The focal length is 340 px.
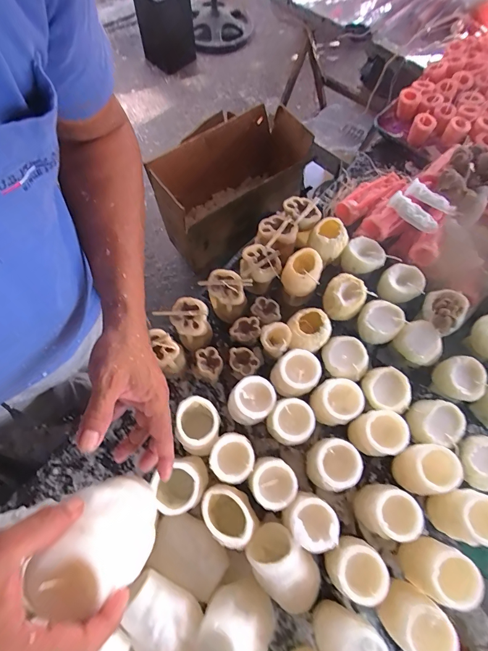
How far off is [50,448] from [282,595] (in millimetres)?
1031

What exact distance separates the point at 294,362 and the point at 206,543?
0.284 m

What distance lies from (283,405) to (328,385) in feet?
0.241

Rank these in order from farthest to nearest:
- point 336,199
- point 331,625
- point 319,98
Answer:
1. point 319,98
2. point 336,199
3. point 331,625

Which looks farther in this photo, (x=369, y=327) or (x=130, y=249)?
(x=369, y=327)

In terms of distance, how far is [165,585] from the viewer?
0.437 metres

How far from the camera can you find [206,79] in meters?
1.759

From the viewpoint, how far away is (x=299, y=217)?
0.644m

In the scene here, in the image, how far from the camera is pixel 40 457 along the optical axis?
45.84 inches

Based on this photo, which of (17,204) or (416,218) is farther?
(416,218)

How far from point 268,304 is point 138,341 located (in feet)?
0.975

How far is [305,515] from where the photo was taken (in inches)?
17.19

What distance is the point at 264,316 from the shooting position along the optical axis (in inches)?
22.93

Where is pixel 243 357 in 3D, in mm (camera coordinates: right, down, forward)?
(-2, 54, 570)

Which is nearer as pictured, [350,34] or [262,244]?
[262,244]

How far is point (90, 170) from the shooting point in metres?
0.356

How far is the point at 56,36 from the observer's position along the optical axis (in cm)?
21.0

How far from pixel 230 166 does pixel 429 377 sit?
0.733m

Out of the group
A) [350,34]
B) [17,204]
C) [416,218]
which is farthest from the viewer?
[350,34]

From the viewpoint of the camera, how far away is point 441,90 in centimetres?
79.0

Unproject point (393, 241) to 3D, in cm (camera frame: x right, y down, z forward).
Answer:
(29.1, -16.2, 66.4)

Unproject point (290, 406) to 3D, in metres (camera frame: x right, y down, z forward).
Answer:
(0.066, 0.115, 0.489)

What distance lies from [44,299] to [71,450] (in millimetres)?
355
